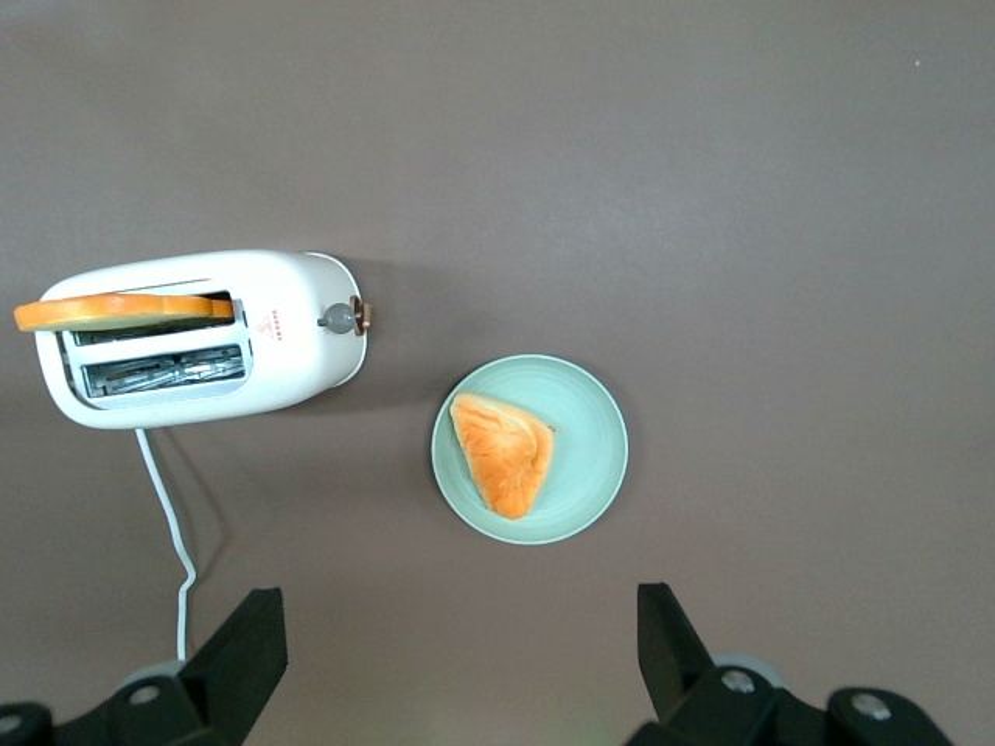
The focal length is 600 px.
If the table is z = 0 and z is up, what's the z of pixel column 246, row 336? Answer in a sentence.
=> It's 16.0 cm up.
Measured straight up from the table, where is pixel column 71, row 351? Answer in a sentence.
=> Its height is 16.1 cm.
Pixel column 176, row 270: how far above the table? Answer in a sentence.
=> Its height is 16.2 cm.
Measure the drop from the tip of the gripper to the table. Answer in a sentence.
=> The drop is 47.2 cm.
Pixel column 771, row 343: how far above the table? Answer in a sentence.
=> It's 0.0 cm up.
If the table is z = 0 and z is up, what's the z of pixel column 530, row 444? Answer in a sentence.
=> It's 3.9 cm up.
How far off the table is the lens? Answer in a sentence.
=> It's 61.8 cm up.
